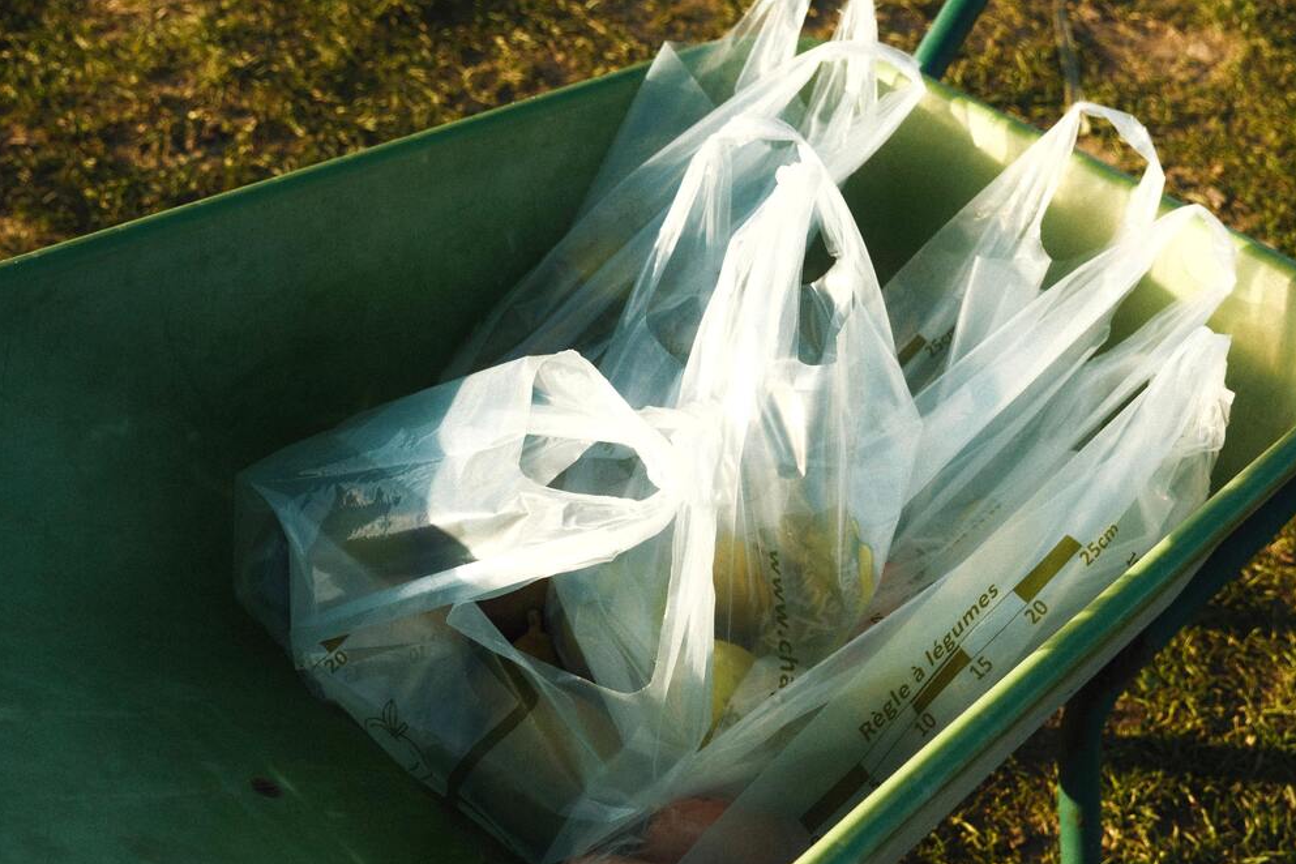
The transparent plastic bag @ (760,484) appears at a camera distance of 49 inches.
